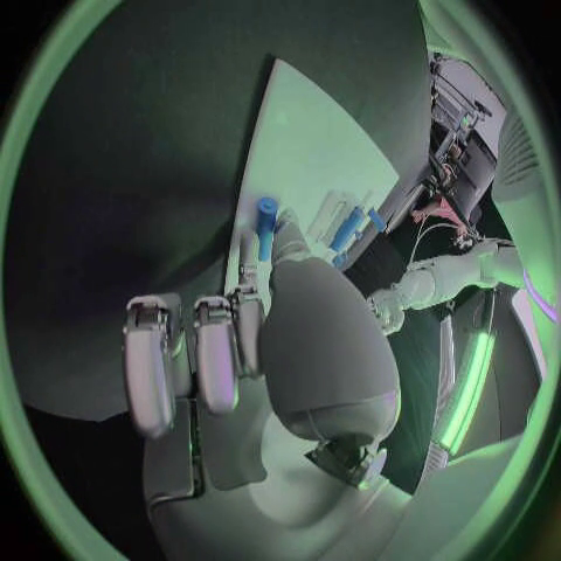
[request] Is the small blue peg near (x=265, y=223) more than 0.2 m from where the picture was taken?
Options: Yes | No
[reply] No
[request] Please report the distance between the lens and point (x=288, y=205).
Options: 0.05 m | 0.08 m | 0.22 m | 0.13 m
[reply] 0.13 m
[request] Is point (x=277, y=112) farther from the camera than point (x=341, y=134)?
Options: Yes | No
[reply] No
